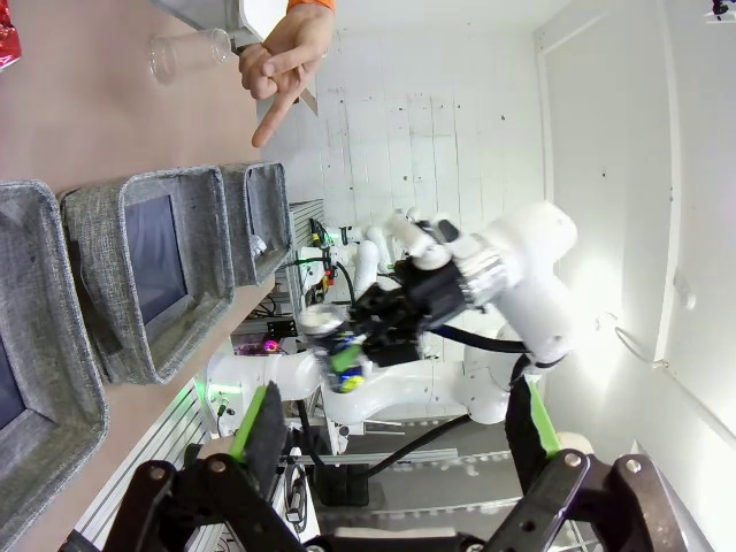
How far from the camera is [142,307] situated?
48.3 cm

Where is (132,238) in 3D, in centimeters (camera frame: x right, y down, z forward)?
(-30.5, -5.7, 47.1)

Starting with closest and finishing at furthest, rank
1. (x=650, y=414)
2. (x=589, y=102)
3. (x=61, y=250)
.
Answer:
1. (x=61, y=250)
2. (x=650, y=414)
3. (x=589, y=102)

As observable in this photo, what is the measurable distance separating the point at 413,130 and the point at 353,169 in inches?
23.63

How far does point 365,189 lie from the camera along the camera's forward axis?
3457mm

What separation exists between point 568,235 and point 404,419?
3.98 metres

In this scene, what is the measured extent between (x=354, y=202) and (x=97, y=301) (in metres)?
3.22

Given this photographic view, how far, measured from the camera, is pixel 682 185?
161.9cm

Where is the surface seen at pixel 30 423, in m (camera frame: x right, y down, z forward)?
(-0.303, 0.125, 0.265)

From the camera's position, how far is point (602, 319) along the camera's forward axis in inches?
101.95

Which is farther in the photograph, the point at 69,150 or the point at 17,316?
the point at 69,150

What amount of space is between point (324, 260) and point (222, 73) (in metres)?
1.28

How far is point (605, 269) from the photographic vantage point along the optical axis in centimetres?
251.8

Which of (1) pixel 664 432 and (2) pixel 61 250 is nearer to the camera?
(2) pixel 61 250

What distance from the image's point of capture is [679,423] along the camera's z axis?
1.68 metres

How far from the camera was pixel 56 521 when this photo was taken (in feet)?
0.88

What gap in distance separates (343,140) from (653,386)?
2916 millimetres

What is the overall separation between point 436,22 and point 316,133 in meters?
1.38

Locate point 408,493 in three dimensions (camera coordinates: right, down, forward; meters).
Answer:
(0.331, 1.869, 3.369)

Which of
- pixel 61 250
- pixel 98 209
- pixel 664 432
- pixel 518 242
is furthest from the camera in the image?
pixel 664 432

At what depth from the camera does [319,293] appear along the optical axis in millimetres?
2258

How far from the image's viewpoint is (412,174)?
3.42m

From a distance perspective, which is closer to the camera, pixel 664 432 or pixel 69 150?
pixel 69 150
